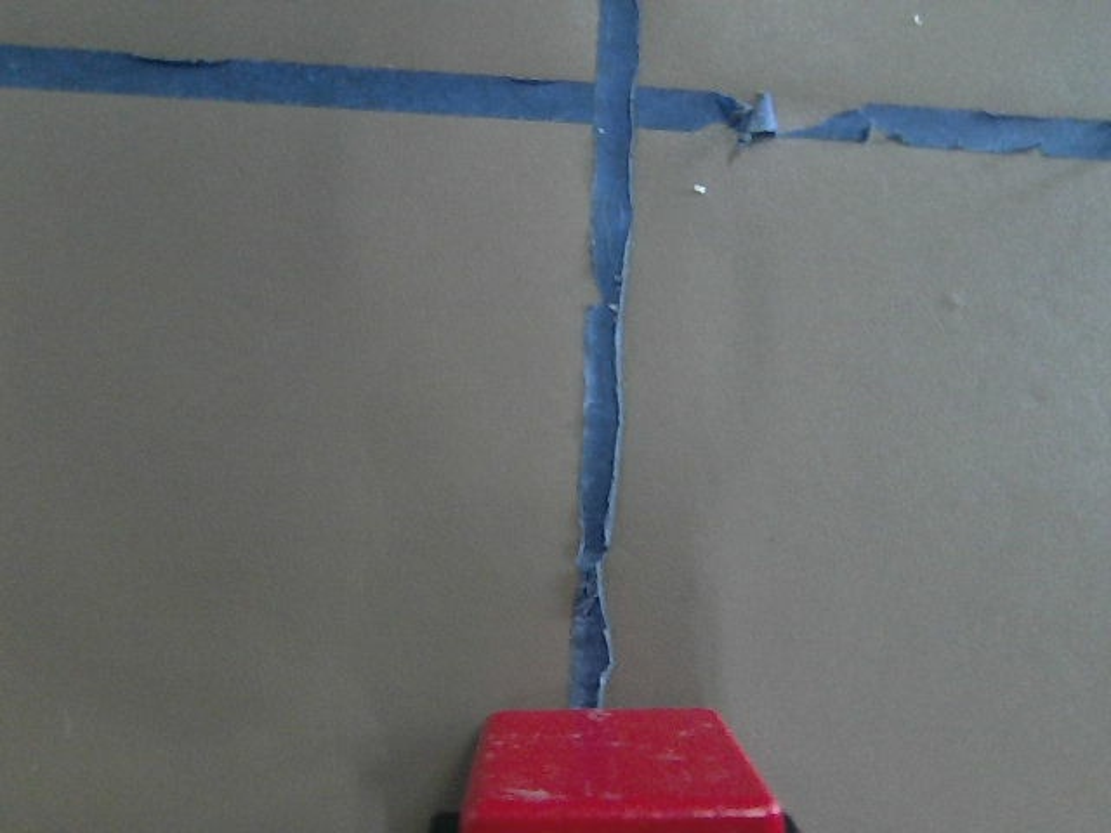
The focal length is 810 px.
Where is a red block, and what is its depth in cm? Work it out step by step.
Position in the image: (584, 771)
Edge pixels: (473, 771), (756, 771)
Apparent size = 756 − 473 = 283 px
True size ≈ 4.8 cm
Depth = focal length × true size ÷ apparent size = 810 × 4.8 ÷ 283 = 13.7 cm
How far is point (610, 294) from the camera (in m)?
0.184
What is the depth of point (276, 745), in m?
0.173
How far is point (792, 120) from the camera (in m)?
0.189
